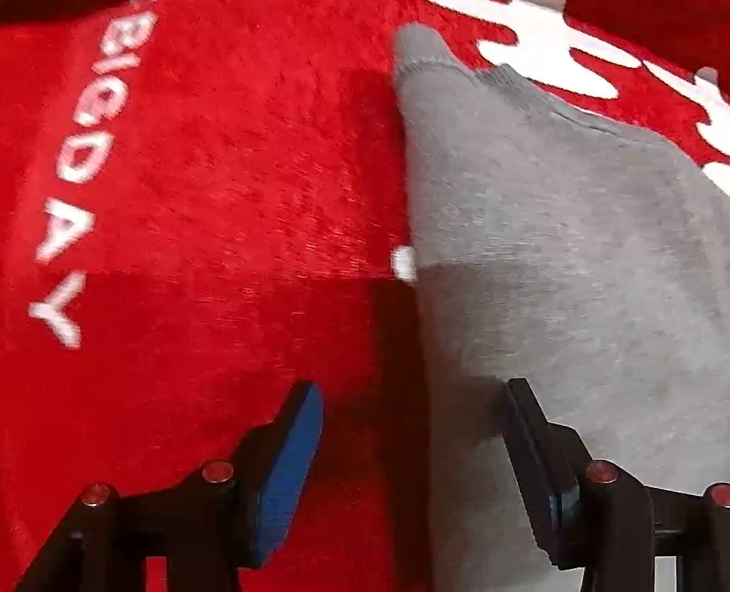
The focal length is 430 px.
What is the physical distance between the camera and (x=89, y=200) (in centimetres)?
20.2

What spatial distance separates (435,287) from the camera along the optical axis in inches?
6.37

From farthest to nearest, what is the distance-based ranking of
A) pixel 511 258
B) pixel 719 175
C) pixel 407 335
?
pixel 719 175 > pixel 407 335 > pixel 511 258

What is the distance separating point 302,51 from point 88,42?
0.171 meters

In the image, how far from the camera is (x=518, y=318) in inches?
6.01

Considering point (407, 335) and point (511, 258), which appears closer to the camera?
point (511, 258)

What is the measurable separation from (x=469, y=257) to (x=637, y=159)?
129mm

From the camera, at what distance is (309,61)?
0.745ft

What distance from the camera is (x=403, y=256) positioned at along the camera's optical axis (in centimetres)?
20.2

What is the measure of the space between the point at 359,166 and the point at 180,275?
10.3cm

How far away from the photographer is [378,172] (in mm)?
210

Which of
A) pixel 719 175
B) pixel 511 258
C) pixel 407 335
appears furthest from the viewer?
pixel 719 175

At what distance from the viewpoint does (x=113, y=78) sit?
0.218 m

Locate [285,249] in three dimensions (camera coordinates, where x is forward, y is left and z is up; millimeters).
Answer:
(201, 38, 21)

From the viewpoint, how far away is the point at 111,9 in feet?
0.757

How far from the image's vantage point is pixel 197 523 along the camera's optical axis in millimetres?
68

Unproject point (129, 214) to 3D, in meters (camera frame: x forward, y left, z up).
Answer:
(0.201, 0.125, 0.041)

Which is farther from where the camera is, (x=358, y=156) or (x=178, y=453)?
(x=358, y=156)

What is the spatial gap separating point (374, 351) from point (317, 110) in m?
0.132

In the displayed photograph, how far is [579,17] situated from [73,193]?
39.1 centimetres

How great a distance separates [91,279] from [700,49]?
0.507 metres

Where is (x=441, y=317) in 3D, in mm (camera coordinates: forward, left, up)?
(158, -28, -8)
